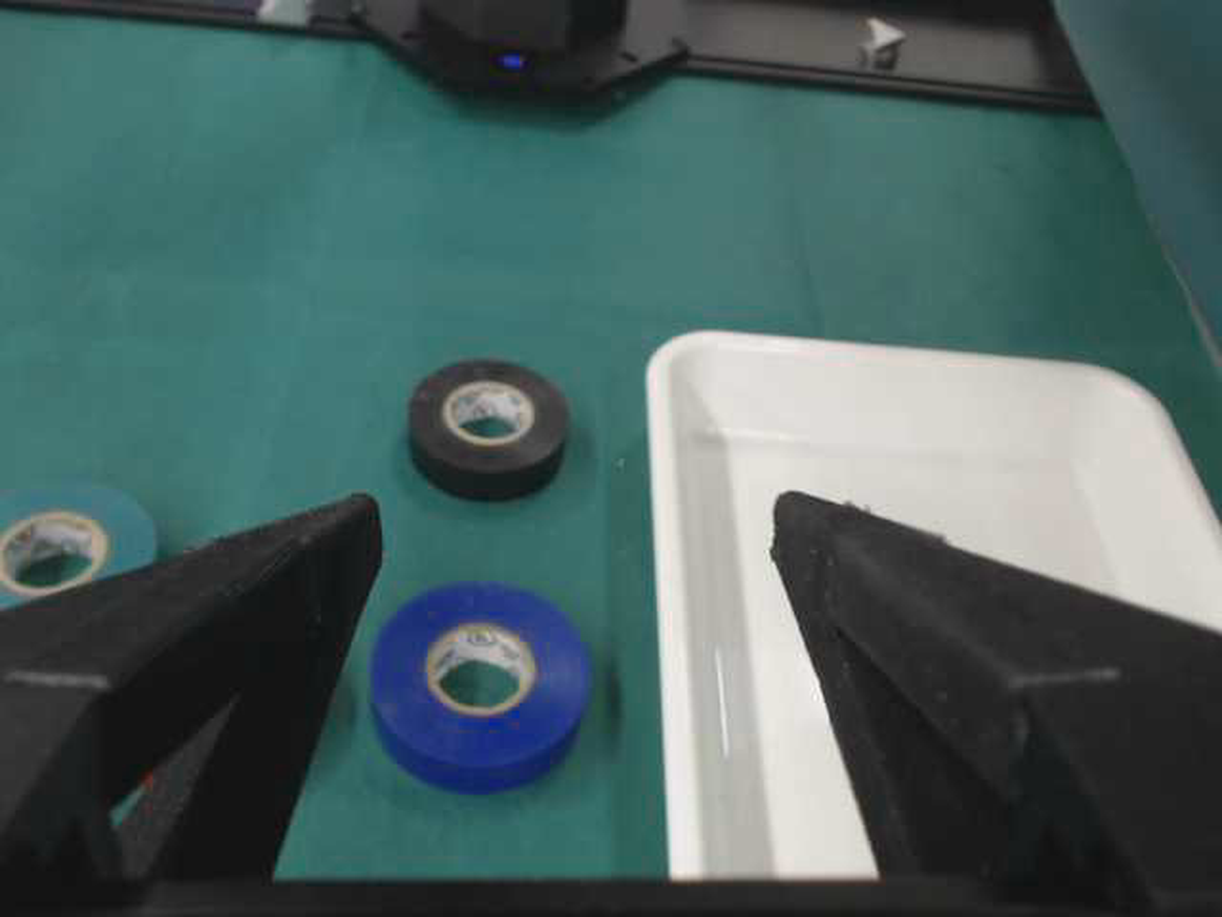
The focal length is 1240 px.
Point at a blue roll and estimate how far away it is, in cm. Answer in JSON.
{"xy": [468, 749], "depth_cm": 39.2}
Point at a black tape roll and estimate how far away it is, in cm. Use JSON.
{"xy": [485, 419], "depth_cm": 52.0}
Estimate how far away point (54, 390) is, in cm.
50.2
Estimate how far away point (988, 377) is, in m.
0.53
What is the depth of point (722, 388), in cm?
52.1
